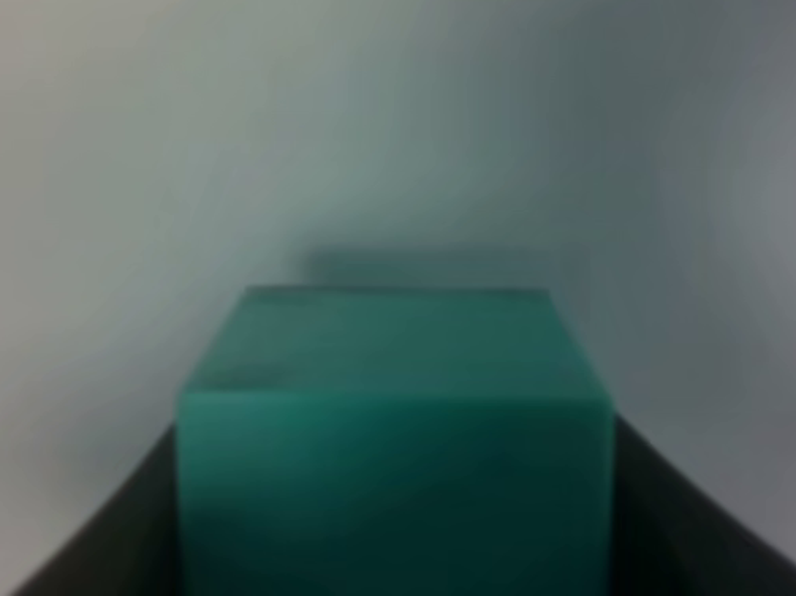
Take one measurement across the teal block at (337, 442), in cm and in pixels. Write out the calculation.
True size ≈ 4.3 cm
Edge pixels: (178, 442), (611, 442)
Size in the image = 611 − 178 = 433 px
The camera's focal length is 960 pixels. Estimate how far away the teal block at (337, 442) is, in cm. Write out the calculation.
Depth = focal length × true size ÷ size in the image = 960 × 4.3 ÷ 433 = 9.5 cm
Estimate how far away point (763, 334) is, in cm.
16.4
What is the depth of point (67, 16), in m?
0.137
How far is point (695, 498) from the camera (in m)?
0.109
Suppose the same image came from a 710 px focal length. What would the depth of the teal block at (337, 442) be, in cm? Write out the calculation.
Depth = focal length × true size ÷ size in the image = 710 × 4.3 ÷ 433 = 7.1 cm
